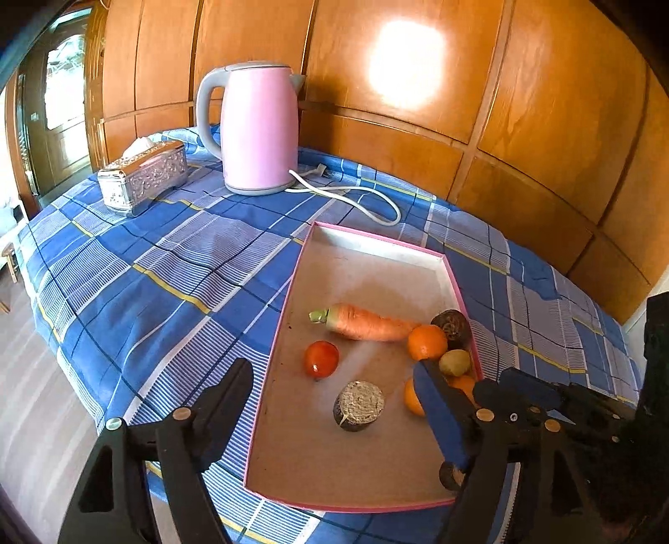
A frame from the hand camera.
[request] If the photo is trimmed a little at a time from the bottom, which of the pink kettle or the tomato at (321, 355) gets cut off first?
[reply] The tomato.
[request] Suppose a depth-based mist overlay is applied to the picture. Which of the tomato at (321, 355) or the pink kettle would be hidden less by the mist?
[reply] The tomato.
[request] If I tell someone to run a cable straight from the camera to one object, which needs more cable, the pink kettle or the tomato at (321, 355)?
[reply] The pink kettle.
